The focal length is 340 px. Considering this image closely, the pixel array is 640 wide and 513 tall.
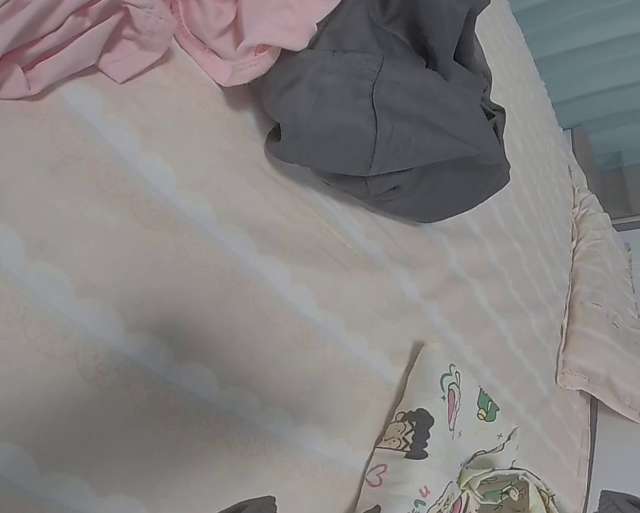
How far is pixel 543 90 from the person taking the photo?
2.939 ft

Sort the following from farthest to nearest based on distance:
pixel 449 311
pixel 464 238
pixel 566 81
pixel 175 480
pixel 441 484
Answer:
pixel 566 81, pixel 464 238, pixel 449 311, pixel 441 484, pixel 175 480

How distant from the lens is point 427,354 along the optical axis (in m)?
0.267

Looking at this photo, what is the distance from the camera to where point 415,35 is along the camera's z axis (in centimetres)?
25.6

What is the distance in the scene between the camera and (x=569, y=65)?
105.3 cm

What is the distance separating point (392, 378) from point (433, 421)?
0.169ft

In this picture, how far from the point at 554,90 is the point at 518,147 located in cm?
94.8

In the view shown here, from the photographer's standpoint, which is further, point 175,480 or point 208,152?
point 208,152

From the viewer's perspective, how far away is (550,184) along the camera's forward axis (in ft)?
2.365

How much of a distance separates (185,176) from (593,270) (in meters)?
0.892

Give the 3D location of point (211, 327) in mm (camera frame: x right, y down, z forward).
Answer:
(-61, 37, 193)

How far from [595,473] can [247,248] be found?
1.005 m

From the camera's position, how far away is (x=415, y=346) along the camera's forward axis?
291mm

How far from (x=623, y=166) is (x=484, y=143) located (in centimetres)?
159.6

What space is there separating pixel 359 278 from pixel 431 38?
0.668 feet

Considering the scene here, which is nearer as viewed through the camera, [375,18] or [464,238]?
[375,18]

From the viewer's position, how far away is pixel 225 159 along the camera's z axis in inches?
8.59

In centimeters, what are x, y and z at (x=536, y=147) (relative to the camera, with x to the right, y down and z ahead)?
(47.3, -27.7, 68.6)

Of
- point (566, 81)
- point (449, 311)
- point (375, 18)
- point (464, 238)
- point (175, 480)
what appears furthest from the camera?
point (566, 81)

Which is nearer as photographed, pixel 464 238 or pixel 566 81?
pixel 464 238

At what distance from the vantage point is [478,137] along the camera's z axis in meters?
0.242

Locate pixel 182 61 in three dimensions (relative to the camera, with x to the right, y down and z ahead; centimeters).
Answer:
(-8.9, -11.9, 20.9)

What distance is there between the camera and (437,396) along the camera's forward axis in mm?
239
